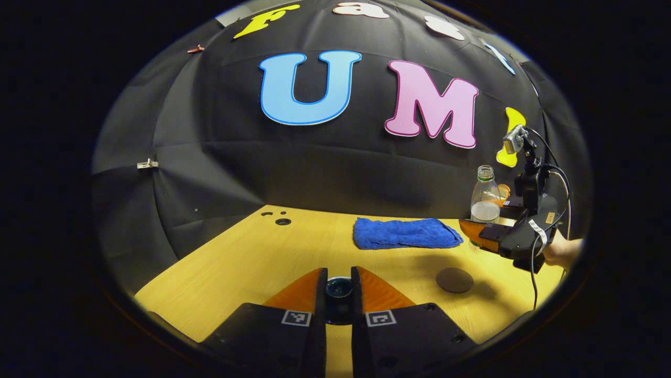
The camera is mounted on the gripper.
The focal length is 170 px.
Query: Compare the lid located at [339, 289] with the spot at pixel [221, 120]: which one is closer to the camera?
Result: The lid located at [339, 289]
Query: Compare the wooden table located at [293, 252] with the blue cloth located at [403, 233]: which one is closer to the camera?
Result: The wooden table
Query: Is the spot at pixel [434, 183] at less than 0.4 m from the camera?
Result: No
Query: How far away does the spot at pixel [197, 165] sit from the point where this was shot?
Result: Approx. 515 mm
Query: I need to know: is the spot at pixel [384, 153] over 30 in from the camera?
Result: No
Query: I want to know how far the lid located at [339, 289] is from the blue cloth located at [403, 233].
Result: Approx. 390 mm
